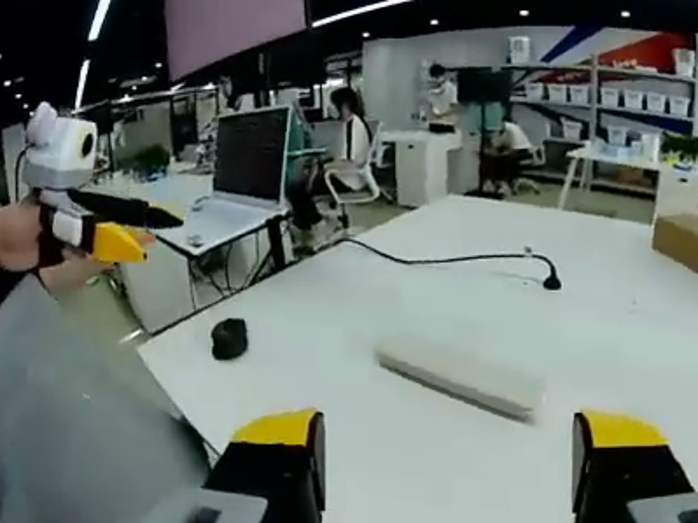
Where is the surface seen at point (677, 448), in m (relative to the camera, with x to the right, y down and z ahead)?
(0.350, 0.225, 0.251)

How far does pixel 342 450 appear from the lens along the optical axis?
1.231 feet

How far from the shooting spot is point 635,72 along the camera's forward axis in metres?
3.681

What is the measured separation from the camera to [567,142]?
4.724 m

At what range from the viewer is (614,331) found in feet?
1.563

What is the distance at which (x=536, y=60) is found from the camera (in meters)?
5.014

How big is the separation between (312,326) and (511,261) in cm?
46.4

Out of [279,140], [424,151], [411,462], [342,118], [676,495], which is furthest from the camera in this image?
[424,151]

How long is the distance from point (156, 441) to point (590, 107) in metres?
6.052

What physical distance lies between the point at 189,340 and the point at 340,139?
231.4 centimetres

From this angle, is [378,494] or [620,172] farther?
[620,172]

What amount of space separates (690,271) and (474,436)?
2.323 ft

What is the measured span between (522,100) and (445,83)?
1.900 meters

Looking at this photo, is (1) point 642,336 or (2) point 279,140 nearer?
(1) point 642,336

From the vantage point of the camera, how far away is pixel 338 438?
1.291 ft

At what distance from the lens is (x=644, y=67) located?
3618mm

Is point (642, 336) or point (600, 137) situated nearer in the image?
point (642, 336)

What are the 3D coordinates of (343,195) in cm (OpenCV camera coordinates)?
(-4.7, -49.7, 276.5)

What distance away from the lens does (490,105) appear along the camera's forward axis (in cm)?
398.4

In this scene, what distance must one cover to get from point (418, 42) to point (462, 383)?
7156 millimetres

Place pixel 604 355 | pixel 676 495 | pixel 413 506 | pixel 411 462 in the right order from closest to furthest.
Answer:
pixel 676 495
pixel 413 506
pixel 411 462
pixel 604 355

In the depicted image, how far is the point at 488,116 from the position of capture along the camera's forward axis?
13.245 ft

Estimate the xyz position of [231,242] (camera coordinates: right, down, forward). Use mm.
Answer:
(-248, -38, 750)
